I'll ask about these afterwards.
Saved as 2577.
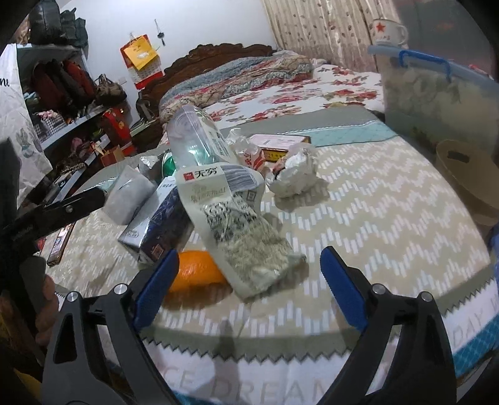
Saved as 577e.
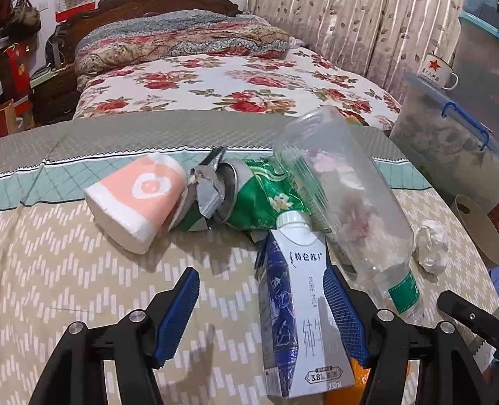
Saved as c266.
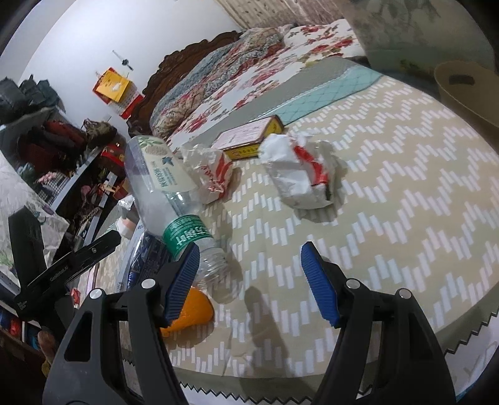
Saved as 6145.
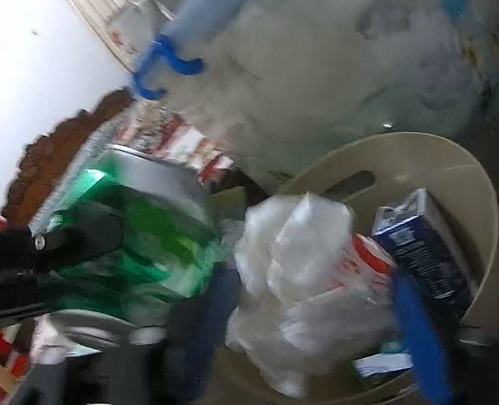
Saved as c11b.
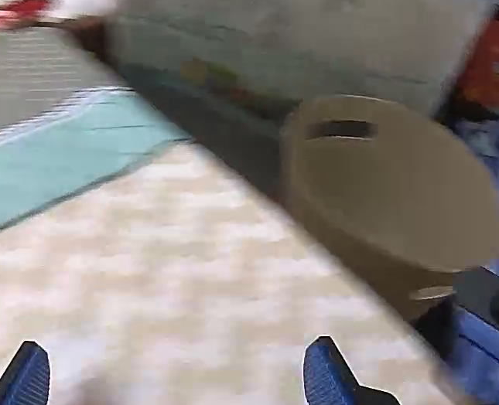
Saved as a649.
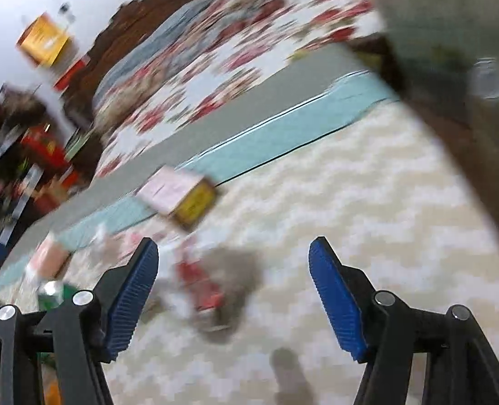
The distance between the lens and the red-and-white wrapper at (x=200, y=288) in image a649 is 16.8 centimeters.
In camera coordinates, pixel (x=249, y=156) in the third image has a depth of 25.1 centimeters.
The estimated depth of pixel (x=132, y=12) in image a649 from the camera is 172.8 centimeters.
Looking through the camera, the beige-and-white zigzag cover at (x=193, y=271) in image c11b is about 25.6 centimeters away.
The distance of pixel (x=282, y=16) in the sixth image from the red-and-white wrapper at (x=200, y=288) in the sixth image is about 120.4 centimeters.
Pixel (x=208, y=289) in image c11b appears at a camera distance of 25.0 centimeters.
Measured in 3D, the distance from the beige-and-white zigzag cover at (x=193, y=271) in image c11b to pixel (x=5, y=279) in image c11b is 10.3 centimeters.
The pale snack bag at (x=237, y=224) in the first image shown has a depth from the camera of 14.9 centimeters.
